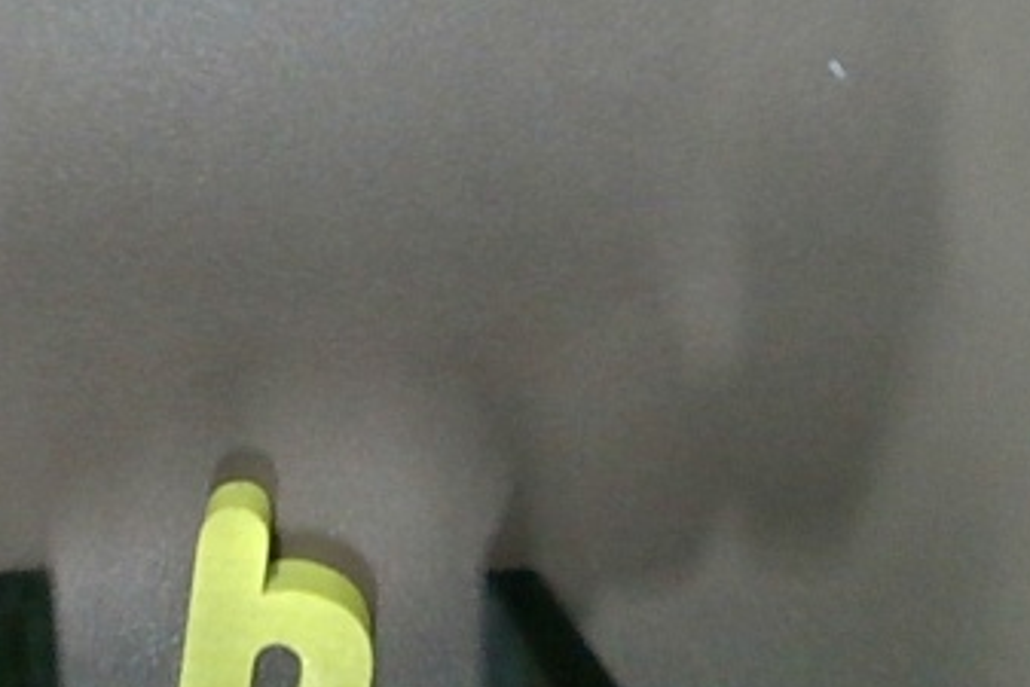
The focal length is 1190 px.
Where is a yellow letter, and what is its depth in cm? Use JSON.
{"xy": [255, 603], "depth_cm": 14.0}
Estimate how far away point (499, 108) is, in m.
0.143
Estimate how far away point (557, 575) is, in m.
0.149
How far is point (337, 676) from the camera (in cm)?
14.1
